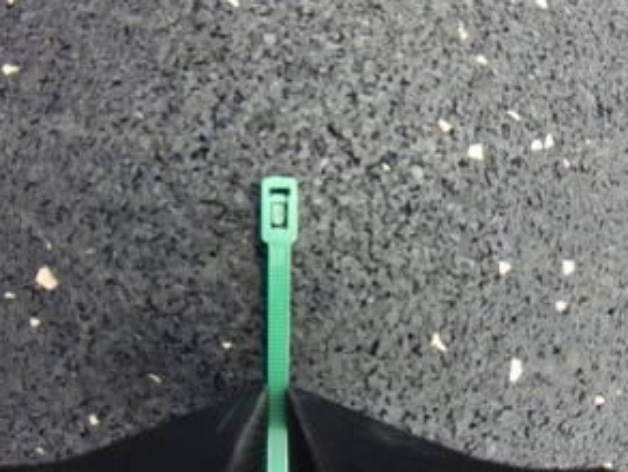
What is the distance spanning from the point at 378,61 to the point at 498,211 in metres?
0.050

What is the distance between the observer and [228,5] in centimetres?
11.3

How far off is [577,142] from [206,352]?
0.389 ft

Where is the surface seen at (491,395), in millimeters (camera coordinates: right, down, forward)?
(49, 42, 121)

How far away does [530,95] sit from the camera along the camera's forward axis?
0.412 feet

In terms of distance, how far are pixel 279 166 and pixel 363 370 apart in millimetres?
53

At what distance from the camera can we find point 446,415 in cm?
11.9

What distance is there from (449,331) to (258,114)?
71 millimetres

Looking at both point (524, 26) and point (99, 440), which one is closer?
point (99, 440)

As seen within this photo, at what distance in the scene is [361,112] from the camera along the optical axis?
117mm

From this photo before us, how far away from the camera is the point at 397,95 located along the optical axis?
0.119 meters

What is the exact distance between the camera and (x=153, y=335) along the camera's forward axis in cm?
10.8

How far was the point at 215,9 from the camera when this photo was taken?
0.369 ft

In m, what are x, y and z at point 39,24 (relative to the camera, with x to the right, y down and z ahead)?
(-0.071, -0.057, 0.105)

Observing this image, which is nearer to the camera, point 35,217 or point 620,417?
point 35,217

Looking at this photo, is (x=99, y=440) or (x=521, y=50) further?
(x=521, y=50)

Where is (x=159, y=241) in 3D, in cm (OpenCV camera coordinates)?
(-3.6, 0.1, 10.9)

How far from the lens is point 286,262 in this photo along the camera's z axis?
0.369 ft

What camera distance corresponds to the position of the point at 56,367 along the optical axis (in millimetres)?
104

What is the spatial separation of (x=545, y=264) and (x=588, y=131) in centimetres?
4.4

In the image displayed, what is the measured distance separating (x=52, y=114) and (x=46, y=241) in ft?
0.103
